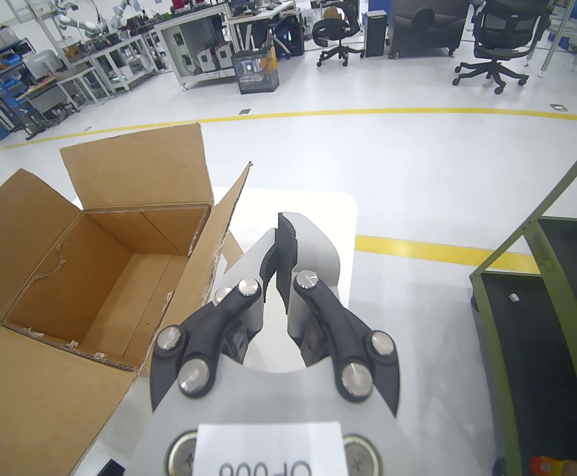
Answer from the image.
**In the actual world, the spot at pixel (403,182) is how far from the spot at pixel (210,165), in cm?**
~153 centimetres

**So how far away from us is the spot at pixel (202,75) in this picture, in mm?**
Around 3104 millimetres.

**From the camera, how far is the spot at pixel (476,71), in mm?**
Depth: 1956 millimetres.

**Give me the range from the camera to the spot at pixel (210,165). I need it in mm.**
About 1894 millimetres from the camera.

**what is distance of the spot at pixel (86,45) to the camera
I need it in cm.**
Roughly 302 centimetres.

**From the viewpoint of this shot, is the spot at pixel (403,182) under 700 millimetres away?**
no

